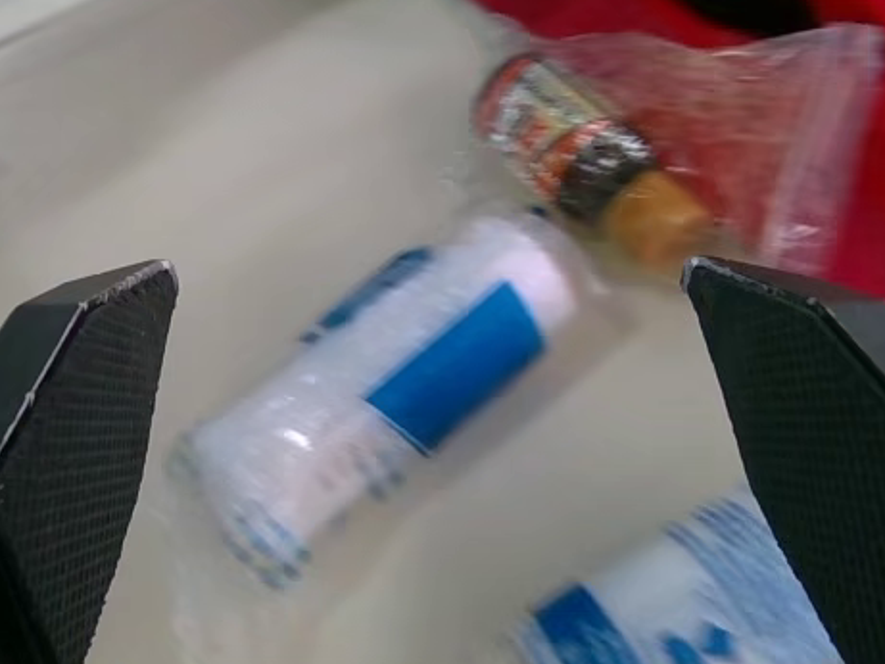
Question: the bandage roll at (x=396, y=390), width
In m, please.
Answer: Roughly 0.042 m.

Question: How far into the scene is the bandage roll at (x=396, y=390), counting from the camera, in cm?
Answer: I'd estimate 17.1 cm.

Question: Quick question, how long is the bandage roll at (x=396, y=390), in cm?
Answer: close to 10.5 cm

